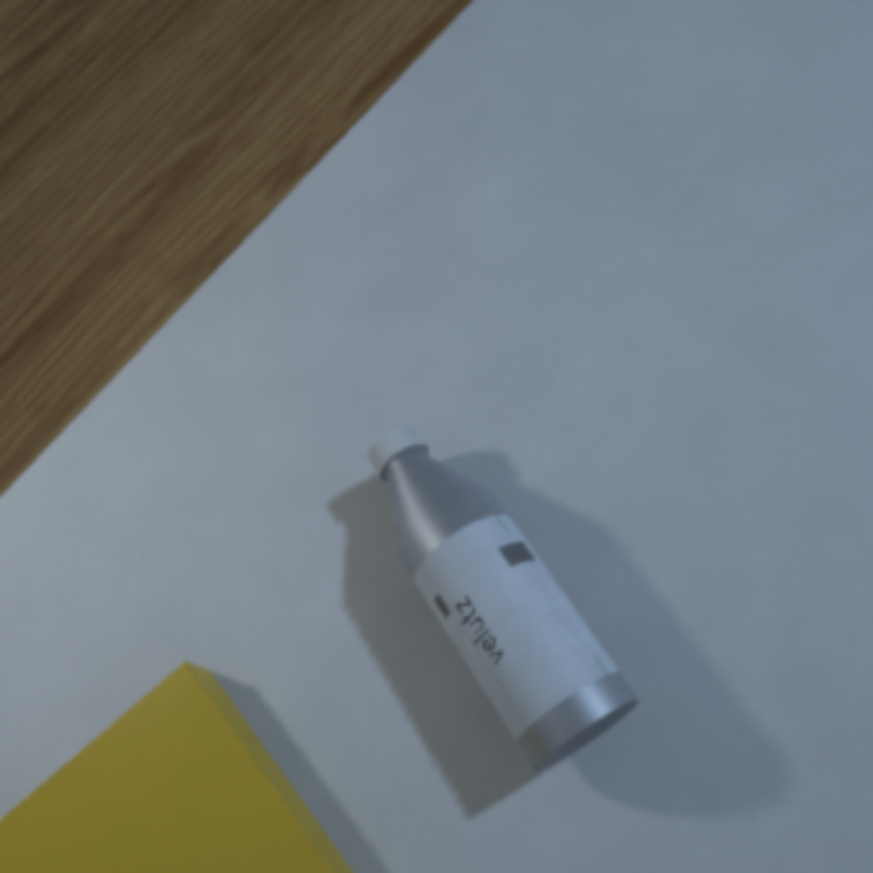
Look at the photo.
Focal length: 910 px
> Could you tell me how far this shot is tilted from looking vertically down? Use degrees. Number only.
27
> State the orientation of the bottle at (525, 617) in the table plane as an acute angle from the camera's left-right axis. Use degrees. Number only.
59
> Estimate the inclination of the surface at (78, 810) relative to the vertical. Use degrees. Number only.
90
